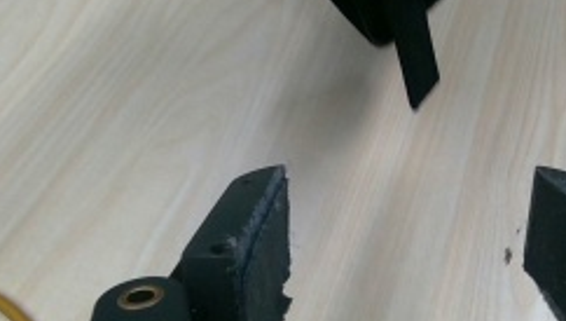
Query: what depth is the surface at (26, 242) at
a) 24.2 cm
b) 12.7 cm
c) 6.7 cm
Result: a
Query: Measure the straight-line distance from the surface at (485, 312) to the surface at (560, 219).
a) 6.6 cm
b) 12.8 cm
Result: b
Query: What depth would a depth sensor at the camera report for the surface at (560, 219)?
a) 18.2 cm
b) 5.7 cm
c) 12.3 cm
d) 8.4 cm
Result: d
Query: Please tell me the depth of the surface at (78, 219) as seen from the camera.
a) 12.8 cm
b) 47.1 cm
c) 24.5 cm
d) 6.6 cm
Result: c
